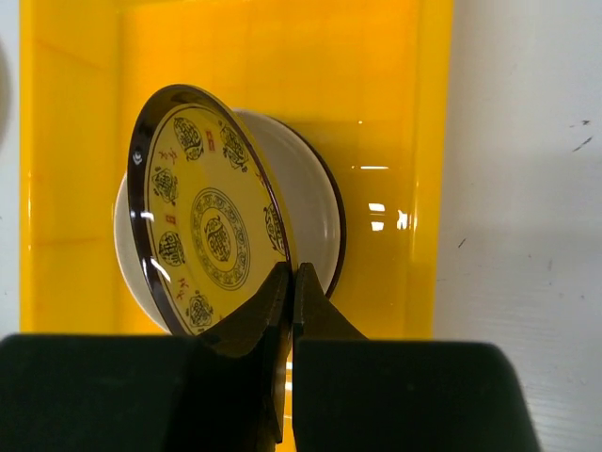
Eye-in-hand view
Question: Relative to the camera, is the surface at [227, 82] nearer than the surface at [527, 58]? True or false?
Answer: false

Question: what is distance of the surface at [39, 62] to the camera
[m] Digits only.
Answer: 0.222

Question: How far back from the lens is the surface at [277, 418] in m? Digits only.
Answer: 0.071

